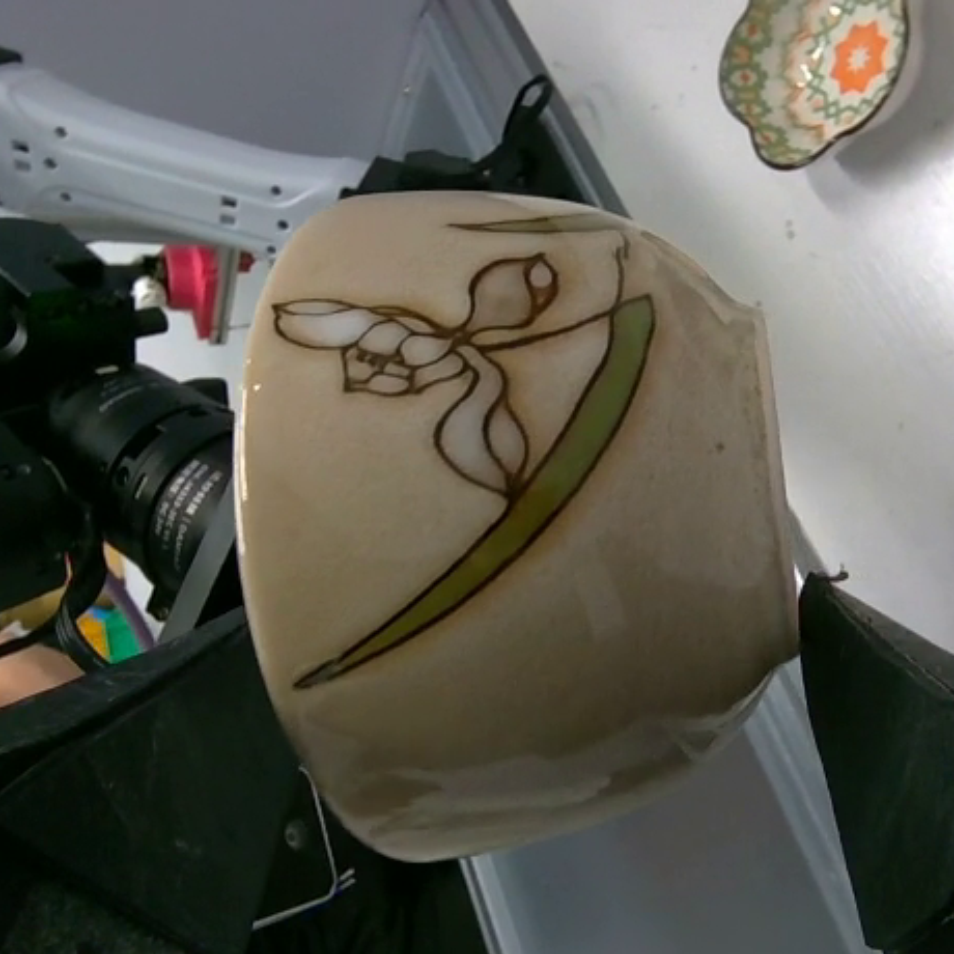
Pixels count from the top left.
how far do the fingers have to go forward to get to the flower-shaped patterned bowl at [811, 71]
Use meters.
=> Around 0.307 meters
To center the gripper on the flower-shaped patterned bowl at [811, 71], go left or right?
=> Right
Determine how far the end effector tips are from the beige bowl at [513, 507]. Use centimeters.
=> Around 5.1 centimeters
